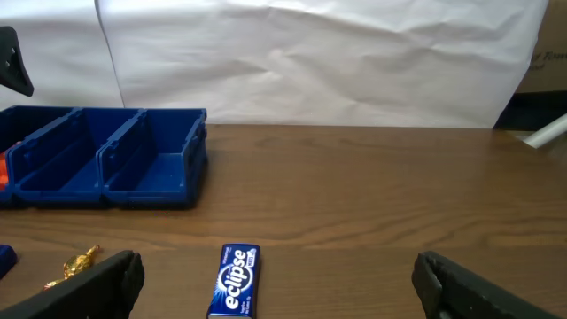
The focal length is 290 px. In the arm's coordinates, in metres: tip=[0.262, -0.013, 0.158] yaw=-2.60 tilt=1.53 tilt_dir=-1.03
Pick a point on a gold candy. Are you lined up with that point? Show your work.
Gold candy: at (80, 262)
Spot straight below the gripper: below the image
Error right in the image ≈ -0.197 m
Error up in the image ≈ 0.120 m
Image right, in the arm's axes = (cos(yaw), sin(yaw)) = (cos(-2.60), sin(-2.60)) = (-0.857, -0.516)
Image up, in the arm's axes = (-sin(yaw), cos(yaw)) = (0.516, -0.857)
Move = error right × image right + error up × image up = -0.197 × (-0.857, -0.516) + 0.120 × (0.516, -0.857) = (0.231, -0.001) m
Goal = tip + move = (0.262, -0.013) + (0.231, -0.001) = (0.493, -0.014) m
Distance to move = √(0.231² + (-0.001)²) = 0.231 m
Lined up (within 0.02 m)? 0.231 ≥ 0.02, so no
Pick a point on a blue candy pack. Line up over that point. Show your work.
Blue candy pack: at (233, 304)
Spot straight below the gripper: below the image
Error right in the image ≈ -0.037 m
Error up in the image ≈ 0.077 m
Image right, in the arm's axes = (cos(yaw), sin(yaw)) = (cos(-2.60), sin(-2.60)) = (-0.857, -0.516)
Image up, in the arm's axes = (-sin(yaw), cos(yaw)) = (0.516, -0.857)
Move = error right × image right + error up × image up = -0.037 × (-0.857, -0.516) + 0.077 × (0.516, -0.857) = (0.071, -0.047) m
Goal = tip + move = (0.262, -0.013) + (0.071, -0.047) = (0.333, -0.060) m
Distance to move = √(0.071² + (-0.047)²) = 0.085 m
Lined up to begin with (within 0.02 m)? 0.085 ≥ 0.02, so no
